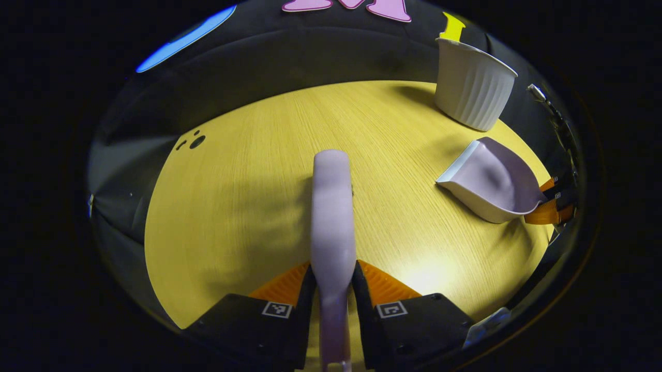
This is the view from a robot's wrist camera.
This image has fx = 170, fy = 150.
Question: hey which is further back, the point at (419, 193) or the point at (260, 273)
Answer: the point at (419, 193)

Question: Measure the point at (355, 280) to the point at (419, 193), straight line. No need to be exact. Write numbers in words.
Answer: fourteen centimetres

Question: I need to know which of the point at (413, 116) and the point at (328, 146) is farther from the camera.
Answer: the point at (413, 116)

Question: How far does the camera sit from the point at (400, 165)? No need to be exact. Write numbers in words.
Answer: twenty-two centimetres

